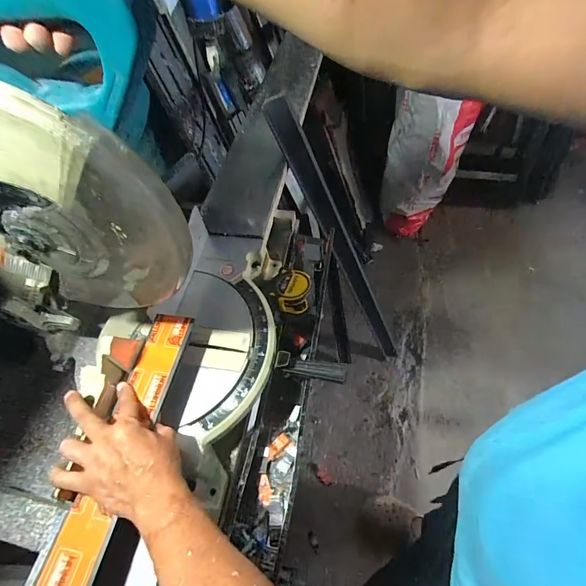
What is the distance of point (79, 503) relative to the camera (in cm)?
39.6

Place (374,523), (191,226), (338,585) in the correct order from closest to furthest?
(191,226) < (338,585) < (374,523)

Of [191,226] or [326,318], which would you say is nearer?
[191,226]

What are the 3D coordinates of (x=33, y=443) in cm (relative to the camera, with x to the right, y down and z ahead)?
(-40.5, 23.5, 55.7)

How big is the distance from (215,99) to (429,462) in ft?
4.719

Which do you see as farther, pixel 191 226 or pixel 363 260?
pixel 363 260

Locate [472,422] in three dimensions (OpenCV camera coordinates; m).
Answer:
(0.677, 0.488, 1.347)

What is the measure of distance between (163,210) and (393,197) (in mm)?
1533

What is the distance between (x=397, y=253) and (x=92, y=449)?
1586mm

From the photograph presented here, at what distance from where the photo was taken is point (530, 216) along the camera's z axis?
5.798 feet

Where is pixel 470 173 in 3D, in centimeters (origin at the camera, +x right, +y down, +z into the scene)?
(94.6, -63.9, 190.2)

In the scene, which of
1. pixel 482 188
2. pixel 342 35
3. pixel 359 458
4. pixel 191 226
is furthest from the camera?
pixel 482 188

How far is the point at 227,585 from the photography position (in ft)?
0.800

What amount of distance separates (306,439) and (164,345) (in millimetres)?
959

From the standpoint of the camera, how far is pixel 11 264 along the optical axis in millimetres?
410

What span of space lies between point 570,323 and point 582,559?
5.426 ft

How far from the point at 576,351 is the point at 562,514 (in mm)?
1574

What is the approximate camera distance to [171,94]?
3.395 ft

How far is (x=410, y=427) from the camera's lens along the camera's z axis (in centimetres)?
130.8

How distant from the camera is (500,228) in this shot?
1.819 meters

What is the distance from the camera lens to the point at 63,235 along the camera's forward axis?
31.8cm

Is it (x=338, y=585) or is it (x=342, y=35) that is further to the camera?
(x=338, y=585)

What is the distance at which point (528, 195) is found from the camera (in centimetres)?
179.0
